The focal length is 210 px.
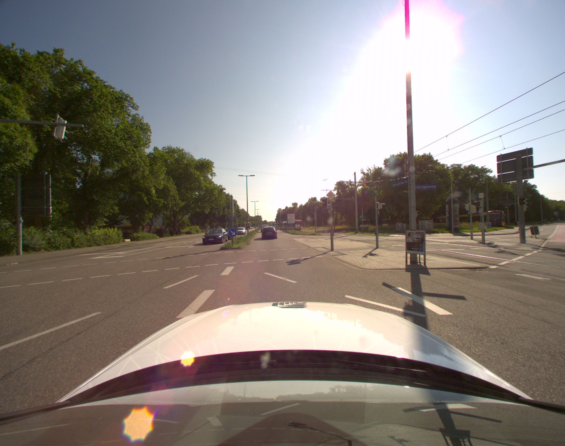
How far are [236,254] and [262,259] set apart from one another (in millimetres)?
2120

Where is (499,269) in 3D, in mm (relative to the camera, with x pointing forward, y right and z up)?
(7151, 7198, -1596)

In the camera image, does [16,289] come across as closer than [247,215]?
Yes

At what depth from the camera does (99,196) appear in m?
22.9

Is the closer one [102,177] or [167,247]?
[167,247]

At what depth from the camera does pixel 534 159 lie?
1469cm

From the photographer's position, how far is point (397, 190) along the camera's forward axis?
163 feet

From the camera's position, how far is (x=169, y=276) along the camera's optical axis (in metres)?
6.59

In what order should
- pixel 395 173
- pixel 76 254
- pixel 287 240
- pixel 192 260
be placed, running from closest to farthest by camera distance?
pixel 192 260 < pixel 76 254 < pixel 287 240 < pixel 395 173

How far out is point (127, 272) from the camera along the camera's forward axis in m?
7.38

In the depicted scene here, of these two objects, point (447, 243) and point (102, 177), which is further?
point (102, 177)

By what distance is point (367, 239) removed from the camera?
2157 cm

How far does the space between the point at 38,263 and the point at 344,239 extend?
2307 cm

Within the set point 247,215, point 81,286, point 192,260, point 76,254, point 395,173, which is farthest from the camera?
point 395,173

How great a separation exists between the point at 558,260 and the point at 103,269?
18.2 m

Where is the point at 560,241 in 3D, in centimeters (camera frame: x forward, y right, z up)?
(1538, 1994, -141)

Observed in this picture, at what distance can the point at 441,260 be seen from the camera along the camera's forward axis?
8.50 metres

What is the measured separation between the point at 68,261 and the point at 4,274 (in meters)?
3.26

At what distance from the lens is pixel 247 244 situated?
16.7 m

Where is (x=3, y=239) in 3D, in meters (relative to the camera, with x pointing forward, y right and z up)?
(13.84, -18.52, -1.16)

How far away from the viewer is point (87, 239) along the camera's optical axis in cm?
2035

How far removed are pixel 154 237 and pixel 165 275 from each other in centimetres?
3112

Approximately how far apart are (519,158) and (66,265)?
2783cm
